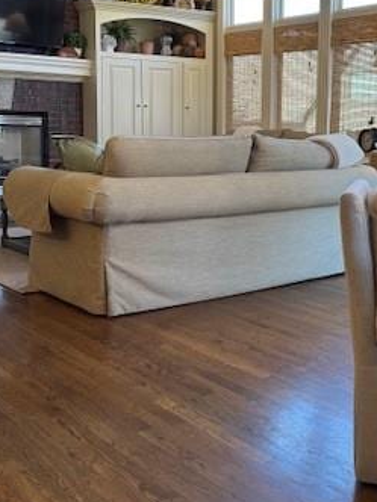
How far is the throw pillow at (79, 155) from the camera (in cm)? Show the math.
Edges: (57, 153), (102, 153)
Physical size ≈ 24.6 cm
Size in pixels = 102 - 57 = 45 px
Focal length ≈ 660 px
Depth = focal length · physical size / size in pixels = 660 · 24.6 / 45 = 360.8 cm
